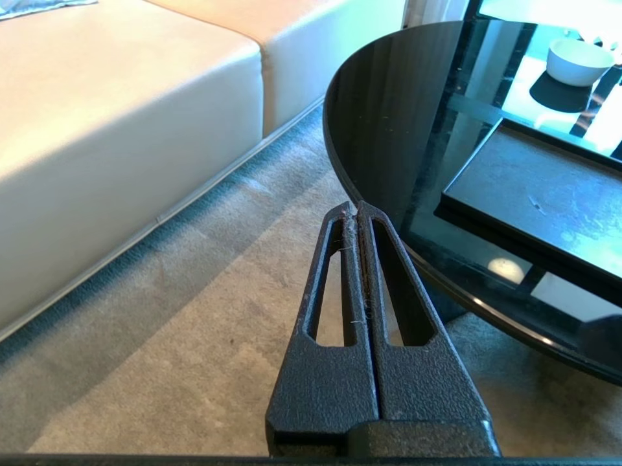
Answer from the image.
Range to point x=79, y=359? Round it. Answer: Roughly 85 cm.
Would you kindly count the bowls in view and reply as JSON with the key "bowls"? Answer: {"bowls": 1}
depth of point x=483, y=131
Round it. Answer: Roughly 69 cm.
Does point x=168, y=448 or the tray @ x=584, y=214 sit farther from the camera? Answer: Point x=168, y=448.
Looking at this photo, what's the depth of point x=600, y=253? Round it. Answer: Roughly 51 cm.
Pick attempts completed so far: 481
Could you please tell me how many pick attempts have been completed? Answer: 481 pick attempts
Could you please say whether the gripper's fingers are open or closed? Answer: The gripper's fingers are closed together.
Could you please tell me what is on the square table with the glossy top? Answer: The table is rounded, not square; a tray and a bowl are on it.
